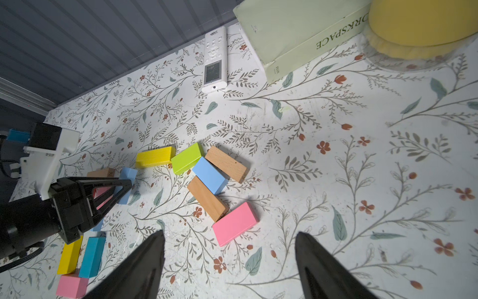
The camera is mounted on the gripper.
[request] Ranking the objects by how close they appear to the image's bottom edge, closest first, does the remote control rank above the plain tan wooden block at <214, 207>?
[reply] No.
[request] If a printer prints this photo starting from its bottom edge, which of the pink block at <239, 220> or the green block at <185, 160> gets printed first?
[reply] The pink block.
[request] To place a caption next to the green block at <185, 160> inside the gap between the green block at <185, 160> and the gripper, should it sit to the right or left of the green block at <185, 160>?
[reply] Right.
[request] If the gripper ignored the item closer to the image's top edge, which of the remote control or the pink block at <239, 220> would it pick?
[reply] The pink block.
